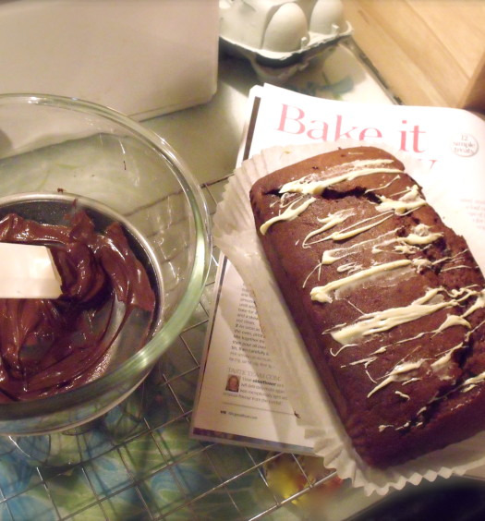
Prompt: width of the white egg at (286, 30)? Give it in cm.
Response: 4.3 cm

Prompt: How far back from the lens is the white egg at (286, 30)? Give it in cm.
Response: 84.4 cm

